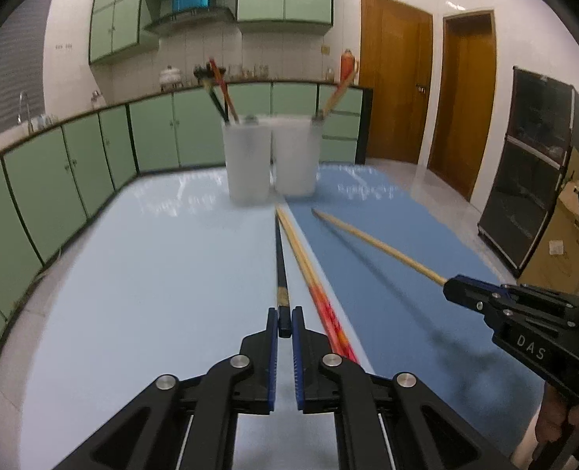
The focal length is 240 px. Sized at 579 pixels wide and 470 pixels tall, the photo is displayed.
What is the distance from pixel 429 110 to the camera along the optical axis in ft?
7.146

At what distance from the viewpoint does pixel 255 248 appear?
0.894ft

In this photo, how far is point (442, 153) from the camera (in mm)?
2343

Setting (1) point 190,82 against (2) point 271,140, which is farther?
(1) point 190,82

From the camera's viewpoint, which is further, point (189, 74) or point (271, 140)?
point (189, 74)

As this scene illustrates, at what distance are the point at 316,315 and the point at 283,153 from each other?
0.807 feet

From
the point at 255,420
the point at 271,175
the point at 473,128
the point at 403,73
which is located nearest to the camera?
the point at 255,420

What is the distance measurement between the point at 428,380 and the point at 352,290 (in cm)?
11.4

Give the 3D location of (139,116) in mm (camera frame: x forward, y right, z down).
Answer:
(1651, -1323, -1098)

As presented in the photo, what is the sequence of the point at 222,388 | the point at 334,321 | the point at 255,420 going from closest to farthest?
the point at 222,388, the point at 255,420, the point at 334,321

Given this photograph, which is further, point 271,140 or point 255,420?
point 271,140

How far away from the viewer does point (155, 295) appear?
20.4 centimetres

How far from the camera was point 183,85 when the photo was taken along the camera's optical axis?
77.43 inches

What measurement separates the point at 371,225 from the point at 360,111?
6.087 feet

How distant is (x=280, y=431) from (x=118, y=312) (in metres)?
0.182

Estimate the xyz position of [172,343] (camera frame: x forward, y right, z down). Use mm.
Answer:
(163, -95, 87)

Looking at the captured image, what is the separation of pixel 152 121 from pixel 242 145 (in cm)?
200.2

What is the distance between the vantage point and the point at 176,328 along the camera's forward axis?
176 mm

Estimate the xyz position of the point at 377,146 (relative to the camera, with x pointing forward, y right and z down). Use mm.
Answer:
(2498, 1005, -1026)

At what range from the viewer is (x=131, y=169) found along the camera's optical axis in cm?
183.1

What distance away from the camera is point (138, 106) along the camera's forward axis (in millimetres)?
1598

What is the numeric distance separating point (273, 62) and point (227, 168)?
2265 millimetres

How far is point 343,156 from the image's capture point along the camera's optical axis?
79.45 inches
